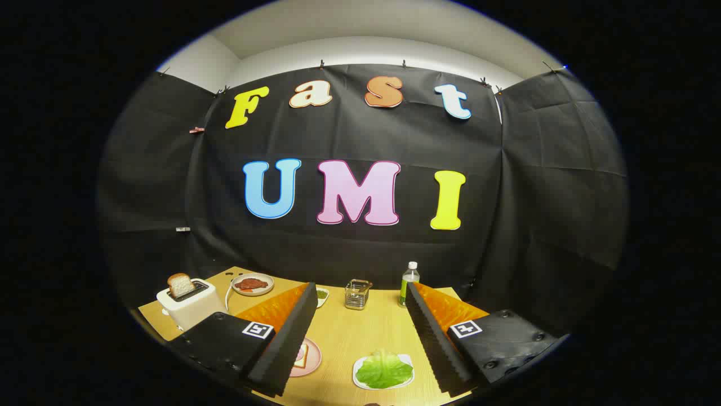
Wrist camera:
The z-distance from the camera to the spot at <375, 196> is eighty-one centimetres.
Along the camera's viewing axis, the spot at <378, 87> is seventy-six centimetres out.
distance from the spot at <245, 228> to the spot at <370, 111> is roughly ninety-four centimetres
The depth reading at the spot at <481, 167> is eighty-one centimetres.
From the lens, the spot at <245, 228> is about eighty-four centimetres away.
